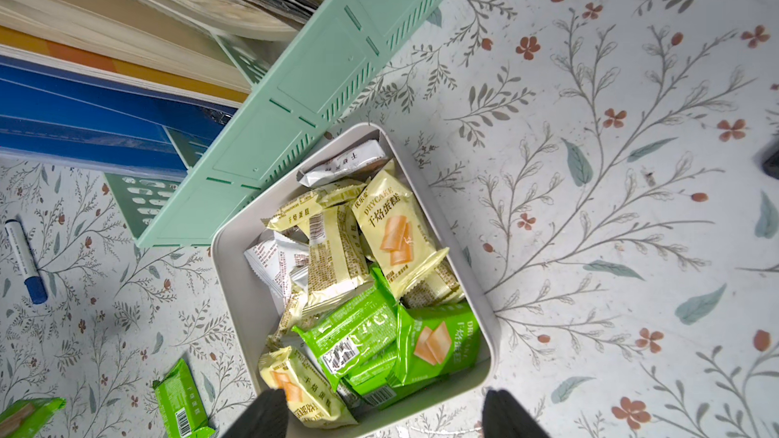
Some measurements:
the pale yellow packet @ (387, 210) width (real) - 4.6 cm
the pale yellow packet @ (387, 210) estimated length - 7.6 cm
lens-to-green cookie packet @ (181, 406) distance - 33.9 cm
